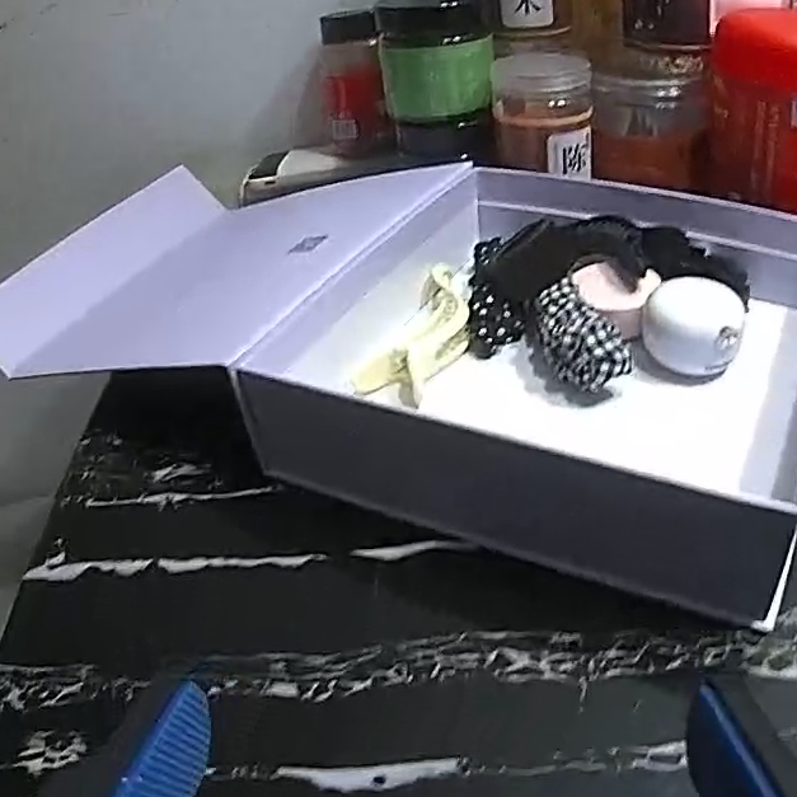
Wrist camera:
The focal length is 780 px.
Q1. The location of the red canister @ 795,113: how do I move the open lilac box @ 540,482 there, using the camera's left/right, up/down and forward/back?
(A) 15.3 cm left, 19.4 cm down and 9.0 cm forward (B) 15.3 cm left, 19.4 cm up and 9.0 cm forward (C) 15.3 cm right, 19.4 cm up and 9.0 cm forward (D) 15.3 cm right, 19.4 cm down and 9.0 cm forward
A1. C

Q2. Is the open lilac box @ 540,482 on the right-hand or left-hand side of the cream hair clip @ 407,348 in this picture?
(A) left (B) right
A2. B

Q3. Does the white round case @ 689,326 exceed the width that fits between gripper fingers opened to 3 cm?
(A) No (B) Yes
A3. B

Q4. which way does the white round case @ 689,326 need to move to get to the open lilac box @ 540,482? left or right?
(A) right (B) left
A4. B

